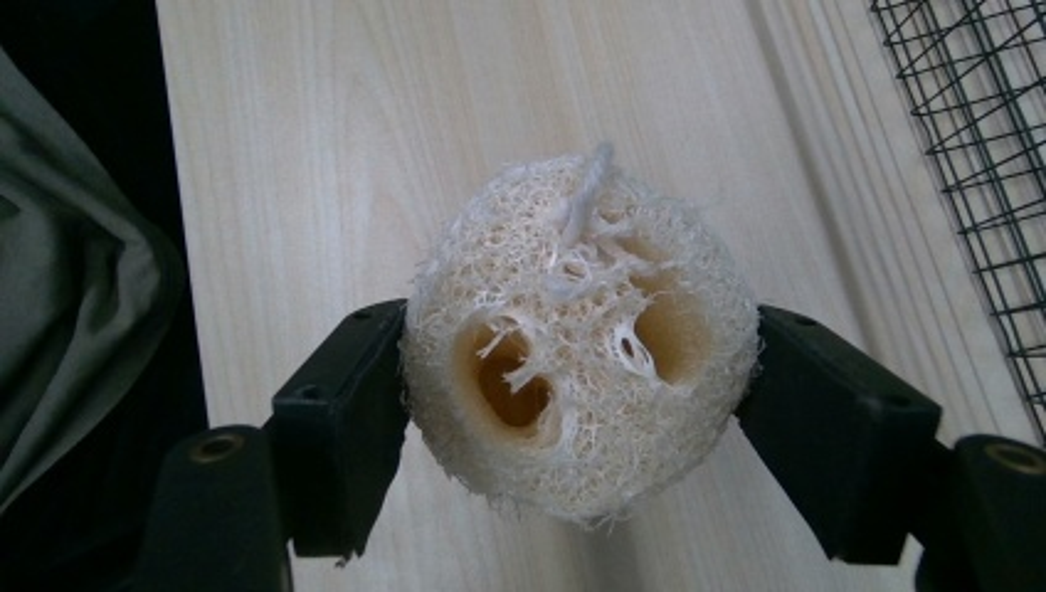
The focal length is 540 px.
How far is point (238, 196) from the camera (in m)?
0.18
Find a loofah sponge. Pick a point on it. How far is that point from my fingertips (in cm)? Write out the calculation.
Where the fingertips would meet: at (564, 326), depth ~ 11.2 cm
Loofah sponge: at (578, 344), depth ~ 7.7 cm
Forward = object depth - fingertip depth = 7.7 - 11.2 = -3.5 cm
Right of the fingertips ~ -0.1 cm
Down from the fingertips ~ 0.0 cm
Distance = sqrt(forward**2 + right**2 + down**2) = sqrt((-3.5)**2 + (-0.1)**2 + 0.0**2) = 3.5 cm
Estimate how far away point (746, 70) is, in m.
0.18
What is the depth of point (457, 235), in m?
0.08
